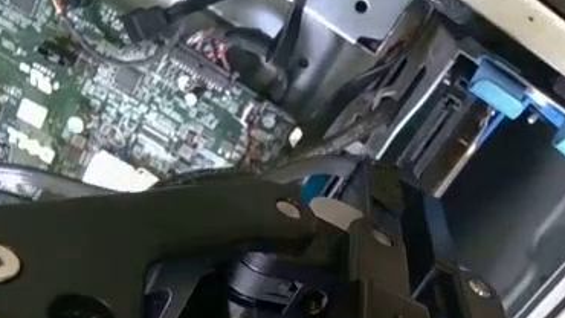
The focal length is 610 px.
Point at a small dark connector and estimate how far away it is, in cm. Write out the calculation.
Position in the image: (145, 23)
Opposite edges: (126, 30), (166, 17)
Size in pixels = sqrt((166 - 126)^2 + (30 - 17)^2) = 42 px
Physical size ≈ 1.9 cm
Depth = focal length * physical size / size in pixels = 610 * 1.9 / 42 = 27.6 cm
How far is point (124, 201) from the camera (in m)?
0.088
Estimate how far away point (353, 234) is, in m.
0.114
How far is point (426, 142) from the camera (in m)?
0.190
